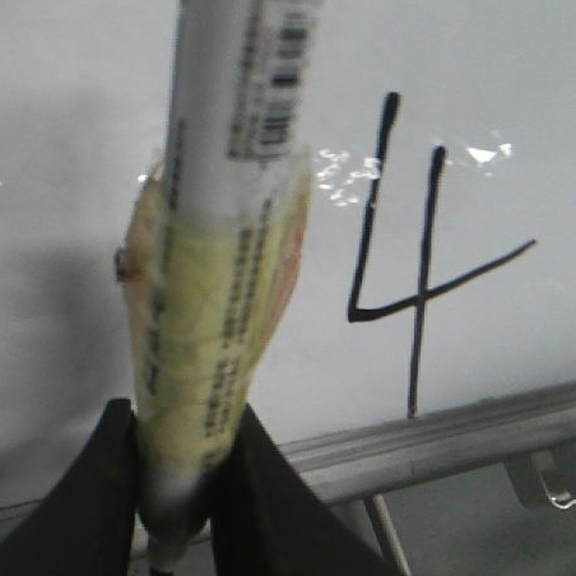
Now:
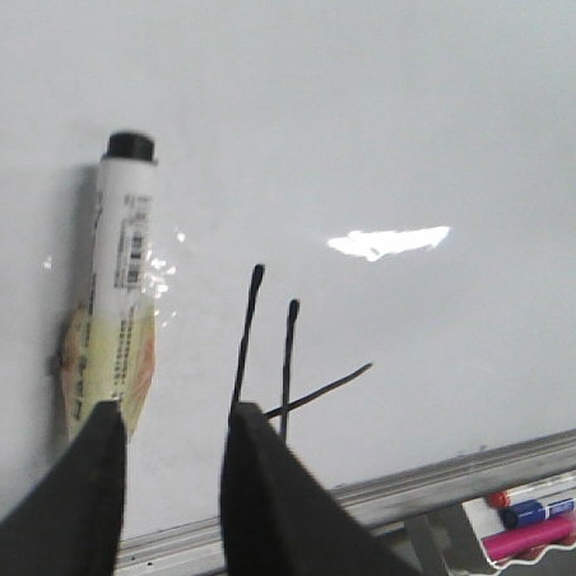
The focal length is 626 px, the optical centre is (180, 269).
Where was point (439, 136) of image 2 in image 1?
out of view
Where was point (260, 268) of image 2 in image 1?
[394, 98]
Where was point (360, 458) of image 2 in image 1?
[515, 363]
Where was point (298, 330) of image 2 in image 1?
[444, 190]
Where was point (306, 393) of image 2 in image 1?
[451, 276]
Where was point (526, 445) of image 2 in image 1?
out of view
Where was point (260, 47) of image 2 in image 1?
out of view
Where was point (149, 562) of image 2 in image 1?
hidden
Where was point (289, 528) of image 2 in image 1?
on the gripper
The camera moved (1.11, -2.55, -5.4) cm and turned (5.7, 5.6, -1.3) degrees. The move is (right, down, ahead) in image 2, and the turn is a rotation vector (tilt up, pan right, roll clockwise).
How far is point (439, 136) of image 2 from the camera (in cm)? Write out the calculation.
Match in image 1: out of view, so can't triangulate
Estimated depth ≈ 24.4 cm
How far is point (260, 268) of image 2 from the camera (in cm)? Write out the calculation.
Match in image 1: (394, 98)
Lens distortion: small
Without the rotation = (394, 98) rotated by (-5.7, -5.6, 1.3) degrees = (327, 171)
Parallax in y = 171 - 268 = -97 px
Pixels from centre = 171 - 269 = -98 px
Depth = (focal length × move down - pixels from centre × move ahead) / parallax = (626 × (-2.55) - (-98) × (-5.4)) / (-97) = (-1596.3 - 529.2) / (-97) = -2125.5 / (-97) = 21.9 cm
